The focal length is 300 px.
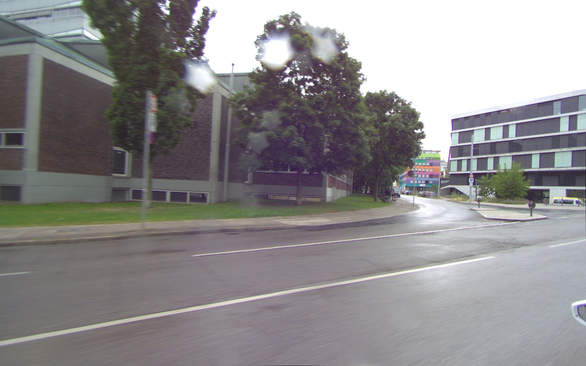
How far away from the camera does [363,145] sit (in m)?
19.3

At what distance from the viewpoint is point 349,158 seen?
19.3 metres

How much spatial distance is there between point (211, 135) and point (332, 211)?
10243mm

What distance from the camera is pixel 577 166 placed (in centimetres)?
5765

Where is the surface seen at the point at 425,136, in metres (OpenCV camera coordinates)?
(12.50, -4.52, 28.87)

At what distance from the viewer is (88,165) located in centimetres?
1980

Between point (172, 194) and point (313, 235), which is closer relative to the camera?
point (313, 235)

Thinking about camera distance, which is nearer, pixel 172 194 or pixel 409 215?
pixel 409 215

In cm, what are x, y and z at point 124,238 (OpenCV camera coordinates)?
(-512, 154, 904)

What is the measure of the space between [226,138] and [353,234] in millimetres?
14635

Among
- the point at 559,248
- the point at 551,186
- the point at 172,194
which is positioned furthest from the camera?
the point at 551,186

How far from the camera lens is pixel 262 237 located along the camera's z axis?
9601 millimetres

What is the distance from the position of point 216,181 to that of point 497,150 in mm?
74559

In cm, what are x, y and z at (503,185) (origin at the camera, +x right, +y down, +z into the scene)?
(3064, 11, 4421)

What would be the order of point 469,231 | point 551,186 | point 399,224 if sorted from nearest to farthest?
point 469,231 < point 399,224 < point 551,186

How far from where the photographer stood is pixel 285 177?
27.6 meters

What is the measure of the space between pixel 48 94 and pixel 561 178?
81894 mm

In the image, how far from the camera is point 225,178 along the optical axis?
22105mm

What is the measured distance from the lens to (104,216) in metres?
11.8

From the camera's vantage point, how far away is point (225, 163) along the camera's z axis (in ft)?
72.4

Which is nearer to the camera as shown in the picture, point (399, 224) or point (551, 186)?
point (399, 224)

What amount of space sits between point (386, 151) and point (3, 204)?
89.6ft

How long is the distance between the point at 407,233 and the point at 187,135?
1721 centimetres
